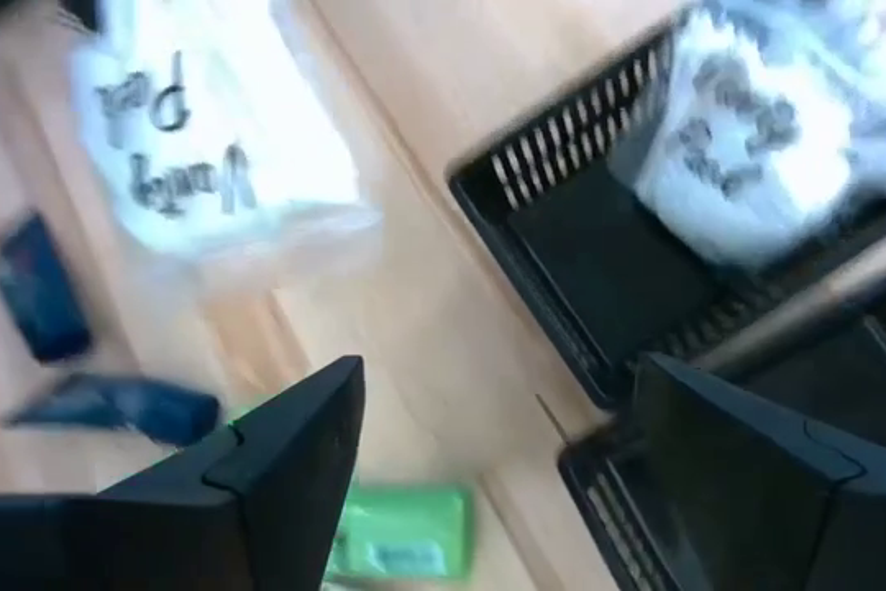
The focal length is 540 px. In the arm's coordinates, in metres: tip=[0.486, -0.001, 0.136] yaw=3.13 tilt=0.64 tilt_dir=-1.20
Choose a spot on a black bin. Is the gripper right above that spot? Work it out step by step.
Black bin: at (622, 294)
Spot straight below the gripper: (567, 402)
Offset right in the image ~ 0.027 m
Offset up in the image ~ 0.047 m
Image right, in the arm's axes = (cos(yaw), sin(yaw)) = (cos(3.13), sin(3.13)) = (-1.000, 0.012)
Image up, in the arm's axes = (-sin(yaw), cos(yaw)) = (-0.012, -1.000)
Move = offset right * image right + offset up * image up = 0.027 * (-1.000, 0.012) + 0.047 * (-0.012, -1.000) = (-0.028, -0.047) m
Goal = tip + move = (0.486, -0.001) + (-0.028, -0.047) = (0.458, -0.048) m
Length of the move = sqrt((-0.028)**2 + (-0.047)**2) = 0.055 m
Lined up (within 0.02 m)? 0.055 >= 0.02, so no
